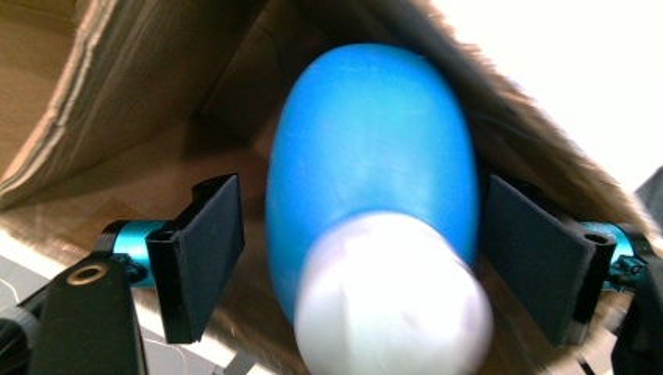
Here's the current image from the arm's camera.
distance from camera to the spot at (71, 235) (centimetres)? A rough figure will do. Digits only.
=> 8
distance from camera to the spot at (336, 30) (centimetres)? A rough figure will do. Digits only.
=> 19
distance from camera to the spot at (602, 103) (centimetres)? A rough figure will do. Digits only.
=> 24
distance from camera to the spot at (129, 66) (centimetres)? A rough figure will do. Digits only.
=> 9
distance from camera to the spot at (155, 86) (centimetres)? A rough figure will do. Digits only.
=> 12
